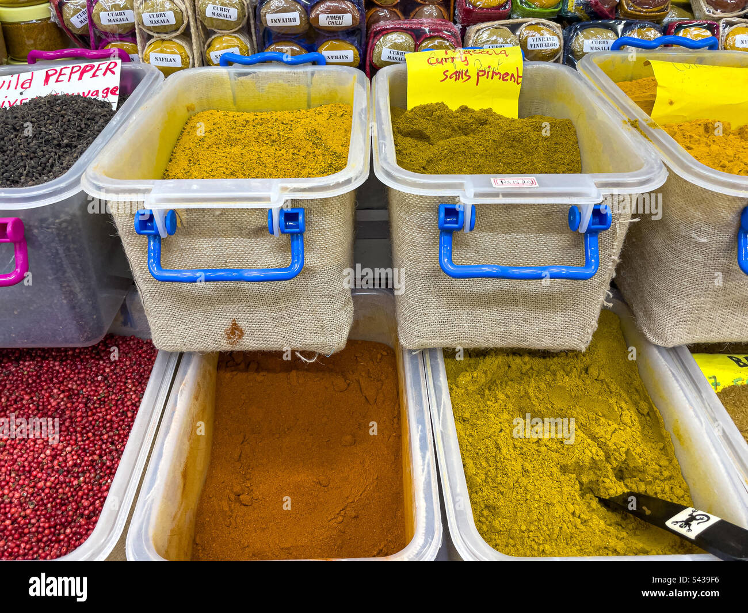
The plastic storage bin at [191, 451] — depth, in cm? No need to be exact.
64 cm
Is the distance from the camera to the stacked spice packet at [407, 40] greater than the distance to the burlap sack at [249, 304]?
yes
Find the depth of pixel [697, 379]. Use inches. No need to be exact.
25 in
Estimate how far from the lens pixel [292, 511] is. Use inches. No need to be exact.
25 in
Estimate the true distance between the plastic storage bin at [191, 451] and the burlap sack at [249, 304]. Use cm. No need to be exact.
18 cm
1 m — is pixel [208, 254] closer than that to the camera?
yes
